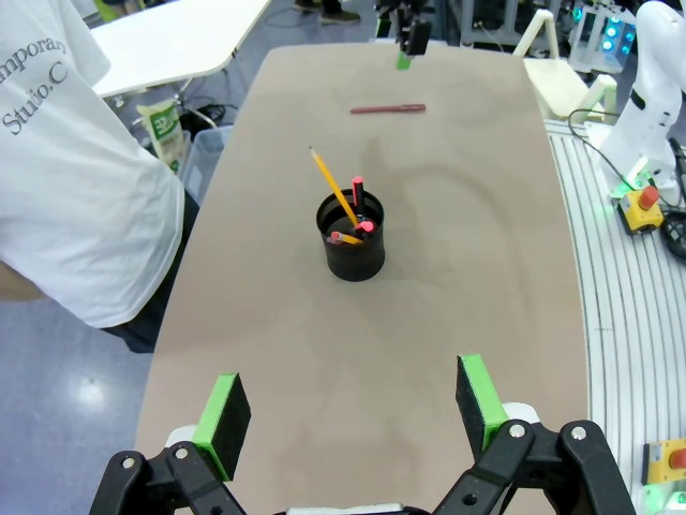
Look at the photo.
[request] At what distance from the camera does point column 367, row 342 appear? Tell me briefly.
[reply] From the viewpoint of this photo, point column 367, row 342 is 49.2 cm away.
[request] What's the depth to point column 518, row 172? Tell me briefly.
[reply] Looking through the camera, point column 518, row 172 is about 59.6 cm away.
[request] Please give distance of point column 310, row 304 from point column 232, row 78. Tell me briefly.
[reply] Point column 310, row 304 and point column 232, row 78 are 234.1 cm apart.
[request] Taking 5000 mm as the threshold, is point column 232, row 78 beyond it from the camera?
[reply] Nope
